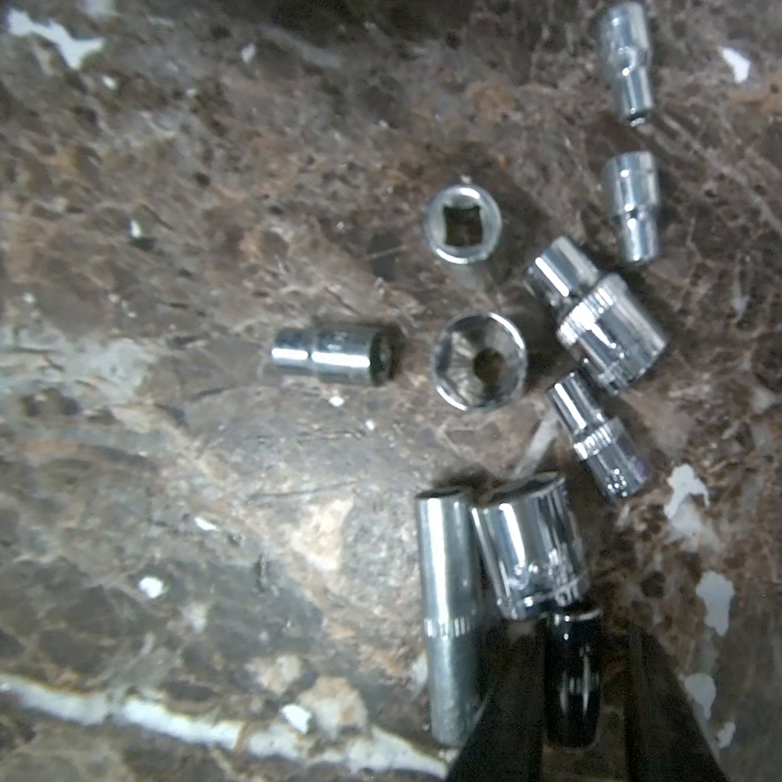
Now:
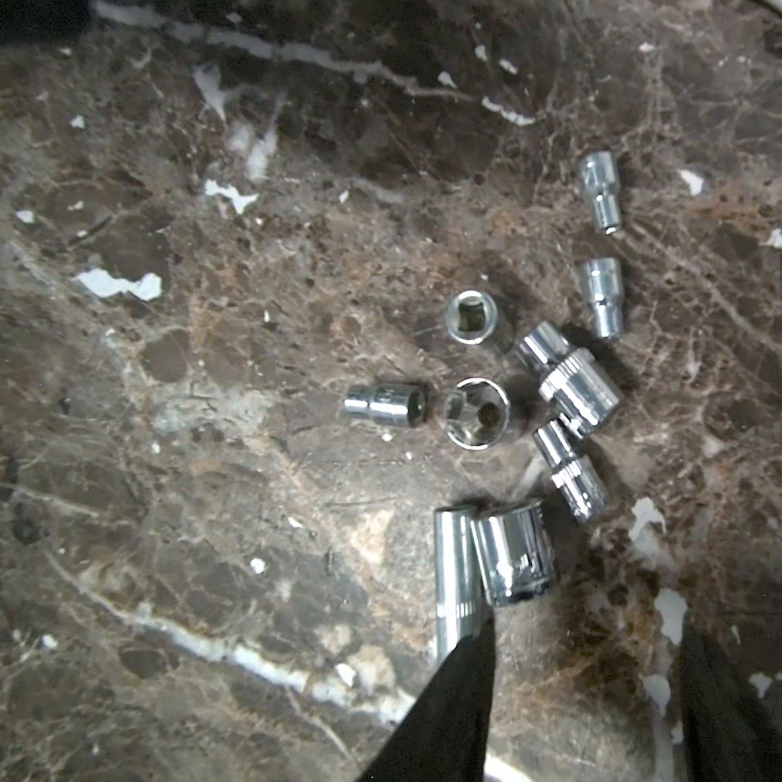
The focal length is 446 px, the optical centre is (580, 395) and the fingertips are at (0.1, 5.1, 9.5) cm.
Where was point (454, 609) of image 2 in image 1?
[449, 625]
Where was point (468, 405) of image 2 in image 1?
[463, 352]
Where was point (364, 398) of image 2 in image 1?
[302, 346]
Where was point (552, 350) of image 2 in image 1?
[575, 277]
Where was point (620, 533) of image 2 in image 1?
[654, 510]
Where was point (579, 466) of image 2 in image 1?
[609, 432]
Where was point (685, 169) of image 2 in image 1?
[728, 47]
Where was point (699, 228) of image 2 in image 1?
[746, 126]
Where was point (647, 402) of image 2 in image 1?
[685, 347]
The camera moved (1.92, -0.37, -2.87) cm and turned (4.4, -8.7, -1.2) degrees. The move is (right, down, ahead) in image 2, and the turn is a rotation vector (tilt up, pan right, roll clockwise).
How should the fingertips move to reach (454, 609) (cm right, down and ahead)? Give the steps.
Same point in image 1: (449, 625)
Lens distortion: small
Without the rotation = (449, 625) rotated by (-4.4, 8.7, 1.2) degrees = (511, 659)
Shift in x = 511 - 454 = 57 px
Pixels from centre = 511 - 580 = -69 px
Depth = (focal length * move right - pixels from centre * move ahead) / shift = (446 * 1.92 - (-69) * (-2.87)) / 57 = (856.32 - 198.03) / 57 = 658.29 / 57 = 11.5 cm
Right of the camera: about -3.3 cm
Down from the camera: about 5.1 cm
Offset = (right, down, depth) - fingertips = (-3.3, 5.1, 11.5) - (0.1, 5.1, 9.5) = (-3.4, 0.0, 2.0) cm
Would the fingertips close on that exact spot? no
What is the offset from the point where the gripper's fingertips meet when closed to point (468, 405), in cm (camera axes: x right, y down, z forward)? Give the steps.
Same point in image 1: (463, 352)
Lens distortion: small
Without the rotation = (463, 352) rotated by (-4.4, 8.7, 1.2) degrees = (534, 385)
Shift in x = 534 - 468 = 66 px
Pixels from centre = 534 - 580 = -46 px
Depth = (focal length * move right - pixels from centre * move ahead) / shift = (446 * 1.92 - (-46) * (-2.87)) / 66 = (856.32 - 132.02) / 66 = 724.3 / 66 = 11.0 cm
Right of the camera = (x - centre x) * depth / focal length = (468 - 580) * 11.0 / 446 = -2.8 cm
Down from the camera = (y - centre y) * depth / focal length = (405 - 395) * 11.0 / 446 = 0.2 cm
Offset = (right, down, depth) - fingertips = (-2.8, 0.2, 11.0) - (0.1, 5.1, 9.5) = (-2.9, -4.9, 1.5) cm
Would the fingertips close on that exact spot? no
